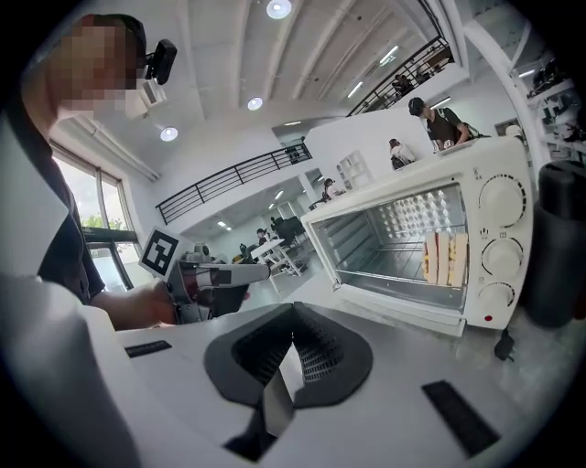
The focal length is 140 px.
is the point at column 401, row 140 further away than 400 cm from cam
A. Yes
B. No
B
